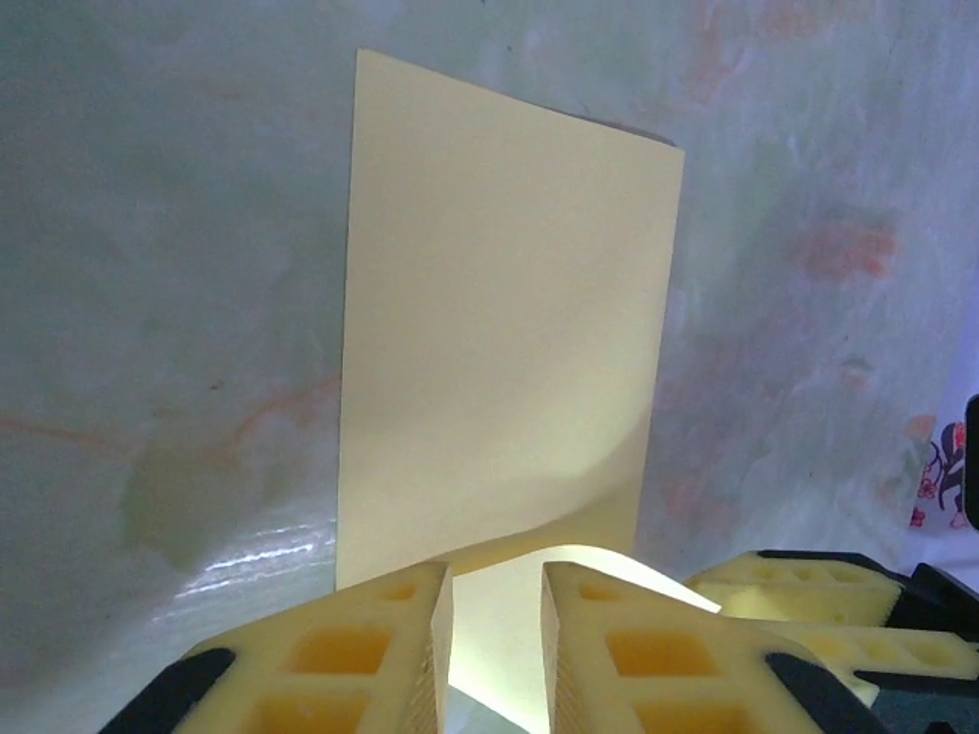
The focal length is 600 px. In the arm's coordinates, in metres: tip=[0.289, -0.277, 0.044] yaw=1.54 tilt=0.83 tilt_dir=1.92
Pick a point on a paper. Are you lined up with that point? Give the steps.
Paper: pixel (511, 236)
Going straight down, the gripper lands at: (382, 492)
Gap right in the image ≈ 0.033 m
Gap up in the image ≈ 0.048 m
Image right, in the arm's axes = (cos(yaw), sin(yaw)) = (cos(1.54), sin(1.54)) = (0.031, 1.000)
Image up, in the arm's axes = (-sin(yaw), cos(yaw)) = (-1.000, 0.031)
Move = gap right · image right + gap up · image up = 0.033 · (0.031, 1.000) + 0.048 · (-1.000, 0.031) = (-0.047, 0.034) m
Target = tip + move = (0.289, -0.277) + (-0.047, 0.034) = (0.242, -0.243) m
Length of the move = √((-0.047)² + 0.034²) = 0.058 m
Lined up (within 0.02 m)? 0.058 ≥ 0.02, so no
